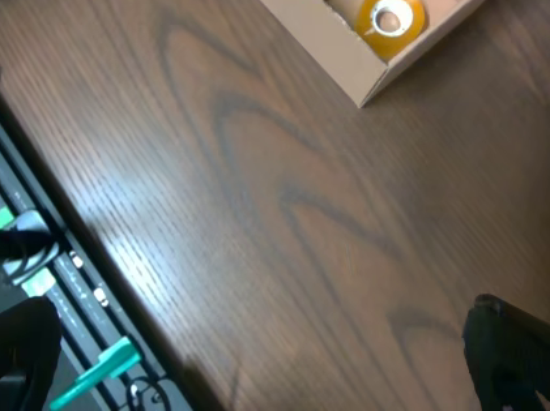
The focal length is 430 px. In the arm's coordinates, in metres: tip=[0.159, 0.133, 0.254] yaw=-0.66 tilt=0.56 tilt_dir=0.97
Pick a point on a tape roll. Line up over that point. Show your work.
Tape roll: pixel (392, 12)
Where the gripper would land: (270, 256)
Gap right in the image ≈ 0.106 m
Gap up in the image ≈ 0.210 m
Image right, in the arm's axes = (cos(yaw), sin(yaw)) = (cos(-0.66), sin(-0.66)) = (0.790, -0.613)
Image up, in the arm's axes = (-sin(yaw), cos(yaw)) = (0.613, 0.790)
Move = gap right × image right + gap up × image up = 0.106 × (0.790, -0.613) + 0.210 × (0.613, 0.790) = (0.212, 0.101) m
Goal = tip + move = (0.159, 0.133) + (0.212, 0.101) = (0.371, 0.234) m
Length of the move = √(0.212² + 0.101²) = 0.235 m
Already lined up (within 0.02 m)? 0.235 ≥ 0.02, so no
